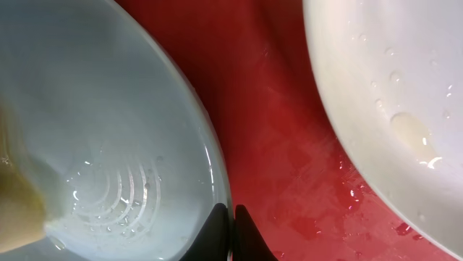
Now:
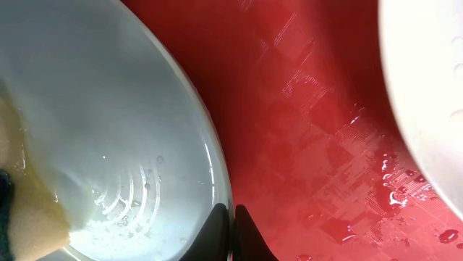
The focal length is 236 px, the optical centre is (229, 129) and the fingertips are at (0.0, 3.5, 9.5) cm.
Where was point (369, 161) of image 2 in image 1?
[326, 162]
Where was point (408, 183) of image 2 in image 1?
[364, 181]
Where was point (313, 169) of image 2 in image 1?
[277, 171]
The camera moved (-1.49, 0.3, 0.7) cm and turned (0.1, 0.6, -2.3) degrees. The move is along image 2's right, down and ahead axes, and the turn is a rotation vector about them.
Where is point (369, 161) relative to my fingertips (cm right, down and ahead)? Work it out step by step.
In image 1: (326, 162)
Lens distortion: small
Corrected for the turn = (326, 162) rotated by (-0.1, -0.6, 2.3) degrees = (322, 166)
Disparity in x = 322 − 369 = -47 px
Pixels from centre = 322 − 229 = 93 px
Depth = (focal length × move right − pixels from centre × move ahead) / disparity = (236 × (-1.49) − 93 × 0.7) / (-47) = (-351.64 − 65.1) / (-47) = -416.74 / (-47) = 8.9 cm
Right of the camera = (x − centre x) × depth / focal length = (369 − 229) × 8.9 / 236 = 5.3 cm
Down from the camera = (y − centre y) × depth / focal length = (161 − 129) × 8.9 / 236 = 1.2 cm
Offset = (right, down, depth) − fingertips = (5.3, 1.2, 8.9) − (0.0, 3.5, 9.5) = (5.3, -2.3, -0.6) cm
Would the fingertips close on that exact spot? no
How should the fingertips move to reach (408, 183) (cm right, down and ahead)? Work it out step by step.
In image 1: (364, 181)
Lens distortion: small
Corrected for the turn = (364, 181) rotated by (-0.1, -0.6, 2.3) degrees = (359, 186)
Disparity in x = 359 − 408 = -49 px
Pixels from centre = 359 − 229 = 130 px
Depth = (focal length × move right − pixels from centre × move ahead) / disparity = (236 × (-1.49) − 130 × 0.7) / (-49) = (-351.64 − 91) / (-49) = -442.64 / (-49) = 9.0 cm
Right of the camera = (x − centre x) × depth / focal length = (408 − 229) × 9.0 / 236 = 6.8 cm
Down from the camera = (y − centre y) × depth / focal length = (183 − 129) × 9.0 / 236 = 2.1 cm
Offset = (right, down, depth) − fingertips = (6.8, 2.1, 9.0) − (0.0, 3.5, 9.5) = (6.8, -1.4, -0.5) cm
Would the fingertips close on that exact spot? no
